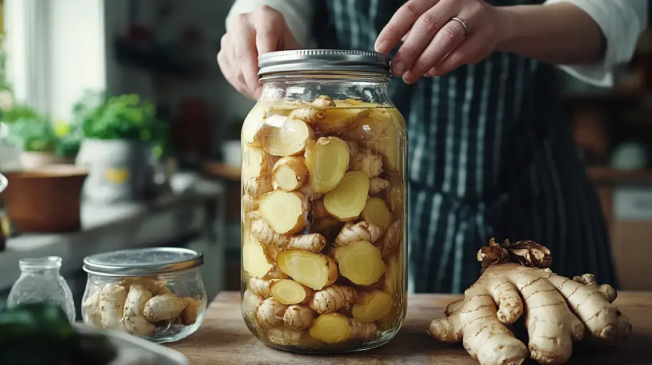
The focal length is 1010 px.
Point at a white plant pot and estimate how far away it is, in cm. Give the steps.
Pixel: (115, 170)
Edge pixels: (76, 161), (151, 178)
Apparent span = sqrt((151 - 76)**2 + (178 - 161)**2) = 77 px
Actual span ~ 13.2 cm
Depth = focal length * actual span / apparent span = 1010 * 13.2 / 77 = 173.1 cm
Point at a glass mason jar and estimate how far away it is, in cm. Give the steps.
Pixel: (325, 203)
Edge pixels: (325, 52), (325, 352)
Apparent span = 352 - 52 = 300 px
Actual span ~ 22.2 cm
Depth = focal length * actual span / apparent span = 1010 * 22.2 / 300 = 74.7 cm
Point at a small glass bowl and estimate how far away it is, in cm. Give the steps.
Pixel: (145, 292)
Edge pixels: (85, 289), (205, 296)
Apparent span = sqrt((205 - 85)**2 + (296 - 289)**2) = 120 px
Actual span ~ 9.3 cm
Depth = focal length * actual span / apparent span = 1010 * 9.3 / 120 = 78.3 cm
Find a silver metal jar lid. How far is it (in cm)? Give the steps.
Pixel: (323, 61)
Edge pixels: (258, 61), (388, 61)
Apparent span = 388 - 258 = 130 px
Actual span ~ 9.7 cm
Depth = focal length * actual span / apparent span = 1010 * 9.7 / 130 = 75.4 cm
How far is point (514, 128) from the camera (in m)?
1.21
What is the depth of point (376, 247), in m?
0.75
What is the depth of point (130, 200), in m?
1.76
